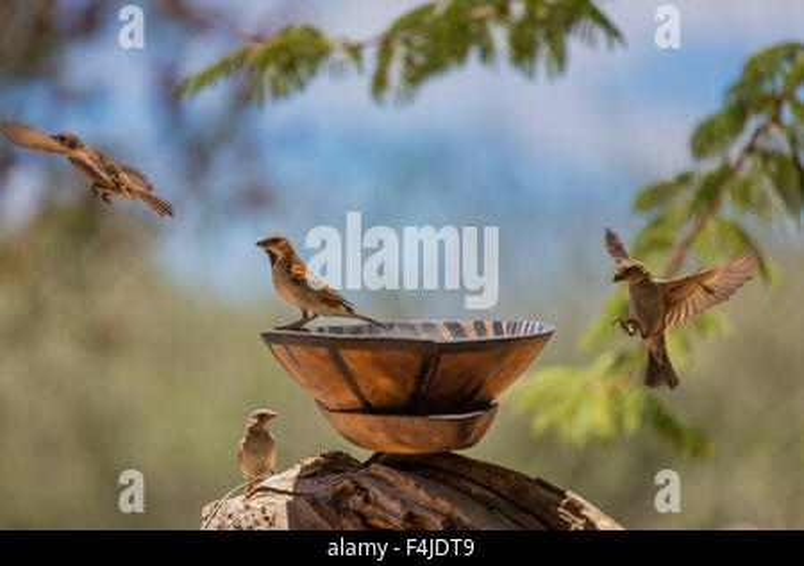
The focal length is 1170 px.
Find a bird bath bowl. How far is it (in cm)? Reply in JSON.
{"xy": [410, 377], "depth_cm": 102.7}
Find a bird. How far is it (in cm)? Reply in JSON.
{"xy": [670, 302], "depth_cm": 104.5}
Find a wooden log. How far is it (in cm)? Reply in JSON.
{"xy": [402, 499], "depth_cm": 104.6}
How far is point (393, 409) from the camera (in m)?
1.06
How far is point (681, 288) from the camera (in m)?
1.04
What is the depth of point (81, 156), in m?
1.03
